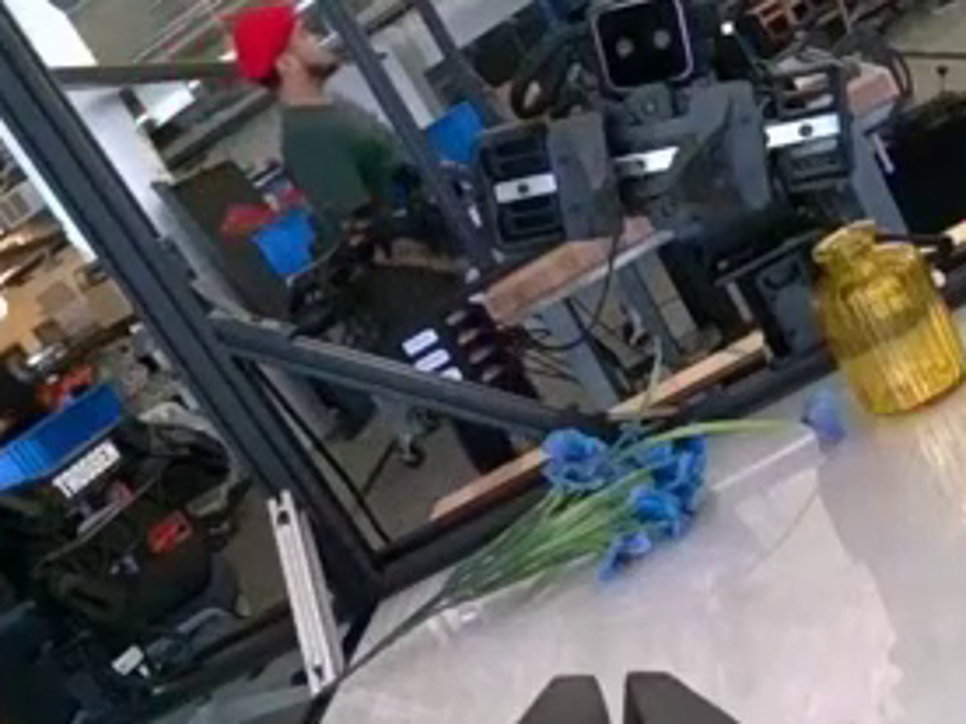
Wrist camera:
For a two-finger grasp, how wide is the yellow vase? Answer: roughly 55 mm
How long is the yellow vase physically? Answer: About 93 mm, I think.
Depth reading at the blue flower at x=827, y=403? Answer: Around 605 mm.
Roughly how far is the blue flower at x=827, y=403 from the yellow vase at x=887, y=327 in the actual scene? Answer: Straight line: 68 mm.
